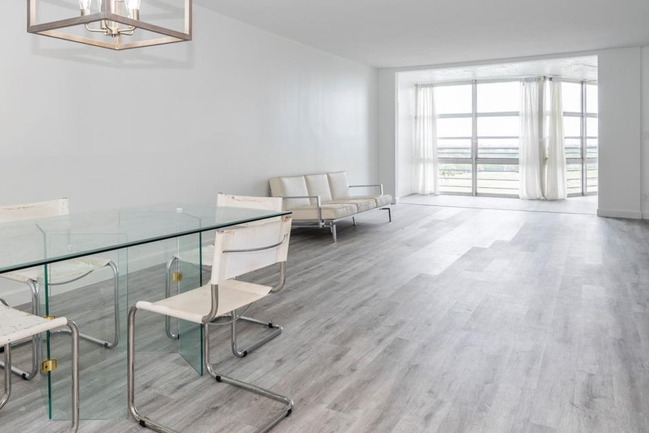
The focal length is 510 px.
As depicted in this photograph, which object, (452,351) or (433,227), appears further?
(433,227)

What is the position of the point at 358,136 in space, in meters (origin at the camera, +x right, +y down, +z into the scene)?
(0.56, -1.40, 8.88)

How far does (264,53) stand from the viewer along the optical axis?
6009 mm

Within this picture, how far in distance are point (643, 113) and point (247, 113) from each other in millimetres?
5682

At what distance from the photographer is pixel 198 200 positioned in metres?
5.05

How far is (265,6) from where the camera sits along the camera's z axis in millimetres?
4949

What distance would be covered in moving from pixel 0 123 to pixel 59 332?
66.7 inches

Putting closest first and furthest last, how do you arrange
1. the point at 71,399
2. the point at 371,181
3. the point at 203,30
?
the point at 71,399, the point at 203,30, the point at 371,181

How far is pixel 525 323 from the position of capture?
342 cm

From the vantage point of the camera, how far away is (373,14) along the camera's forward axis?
5408mm

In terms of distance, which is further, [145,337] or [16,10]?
[16,10]

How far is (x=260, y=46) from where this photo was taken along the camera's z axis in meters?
5.93

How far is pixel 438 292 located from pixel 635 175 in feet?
17.4

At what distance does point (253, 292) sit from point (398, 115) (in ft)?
25.9

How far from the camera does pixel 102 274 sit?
7.63ft

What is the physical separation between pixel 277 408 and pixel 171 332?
826 millimetres

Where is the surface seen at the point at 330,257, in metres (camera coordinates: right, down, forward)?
(0.04, 0.38, 5.14)

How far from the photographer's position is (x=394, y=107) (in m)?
9.38

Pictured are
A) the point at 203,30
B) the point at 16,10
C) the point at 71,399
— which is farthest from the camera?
the point at 203,30

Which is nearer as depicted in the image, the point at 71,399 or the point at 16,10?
the point at 71,399

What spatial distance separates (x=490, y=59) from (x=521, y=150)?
279cm

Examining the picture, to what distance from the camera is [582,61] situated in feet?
27.9

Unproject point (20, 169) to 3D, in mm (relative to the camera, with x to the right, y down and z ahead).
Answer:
(-2123, -323, 3344)
